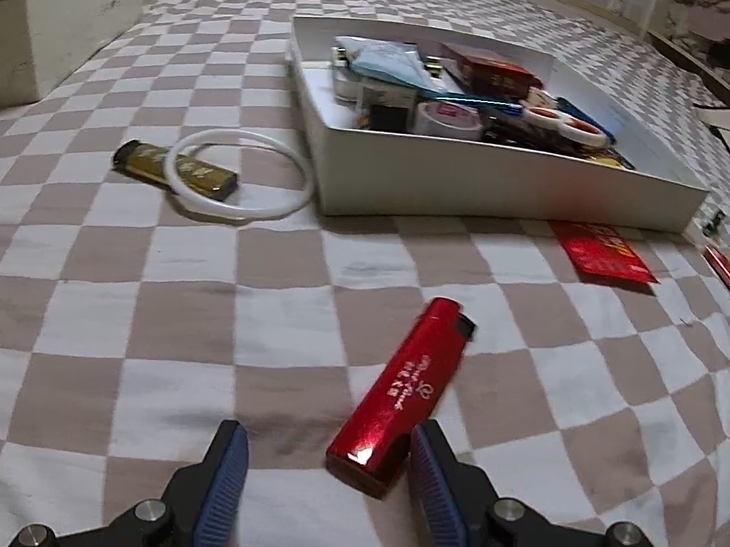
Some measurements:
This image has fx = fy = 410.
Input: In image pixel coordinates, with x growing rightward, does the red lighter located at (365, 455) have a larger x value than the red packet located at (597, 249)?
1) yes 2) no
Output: 2) no
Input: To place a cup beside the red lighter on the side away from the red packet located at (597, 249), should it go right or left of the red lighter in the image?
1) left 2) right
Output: 1) left
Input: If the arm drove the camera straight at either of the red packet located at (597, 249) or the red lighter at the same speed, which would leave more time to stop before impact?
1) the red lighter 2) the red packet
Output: 2) the red packet
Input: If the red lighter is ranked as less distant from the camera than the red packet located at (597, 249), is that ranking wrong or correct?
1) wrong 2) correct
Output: 2) correct
